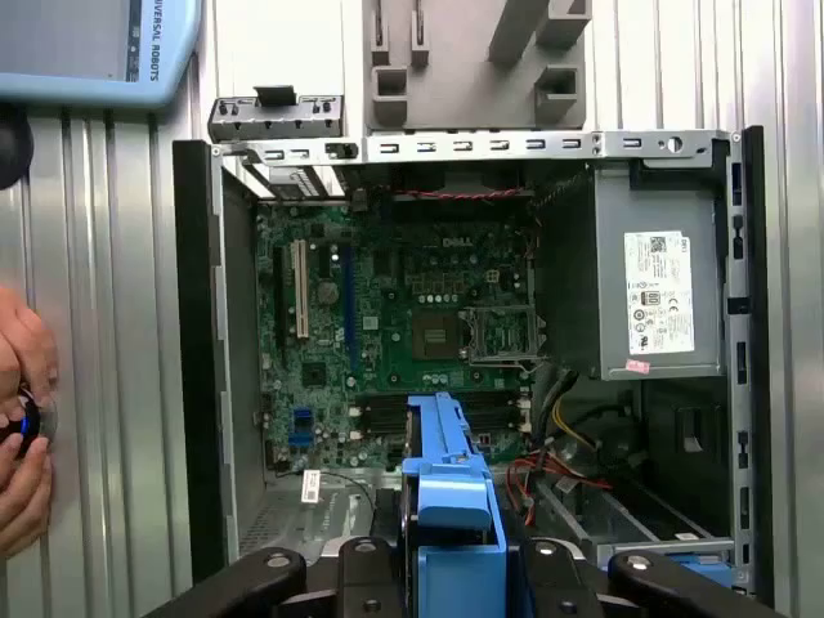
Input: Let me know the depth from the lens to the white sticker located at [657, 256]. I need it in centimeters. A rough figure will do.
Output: Approximately 32 centimeters
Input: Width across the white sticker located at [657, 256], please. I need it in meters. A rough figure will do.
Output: Approximately 0.04 meters
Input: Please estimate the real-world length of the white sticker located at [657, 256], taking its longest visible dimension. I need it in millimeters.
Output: Approximately 78 millimeters
